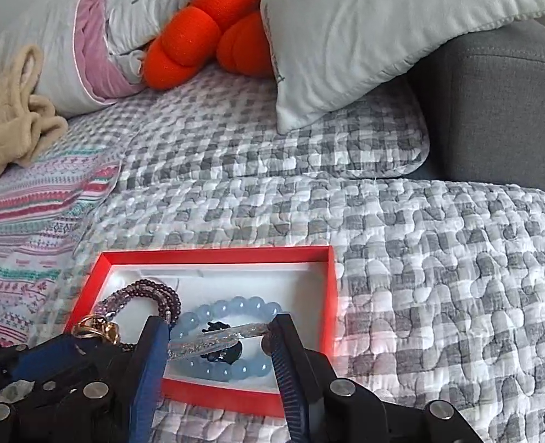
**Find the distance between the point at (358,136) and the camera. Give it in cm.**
I'd say 39.1 centimeters.

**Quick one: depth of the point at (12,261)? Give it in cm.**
It's 43.4 centimeters away.

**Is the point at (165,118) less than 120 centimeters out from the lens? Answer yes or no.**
yes

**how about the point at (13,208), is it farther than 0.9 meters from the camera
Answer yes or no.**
no

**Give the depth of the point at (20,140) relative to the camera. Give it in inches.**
Somewhere near 23.3 inches.

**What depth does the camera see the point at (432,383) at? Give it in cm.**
Somewhere near 17.8 centimeters.

